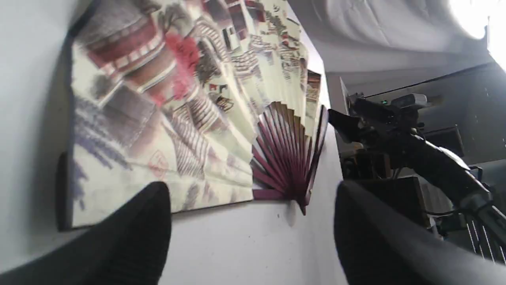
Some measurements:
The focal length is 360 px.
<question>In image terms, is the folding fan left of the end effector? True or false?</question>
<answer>True</answer>
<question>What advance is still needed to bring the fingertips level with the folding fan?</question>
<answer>Roughly 15 centimeters</answer>
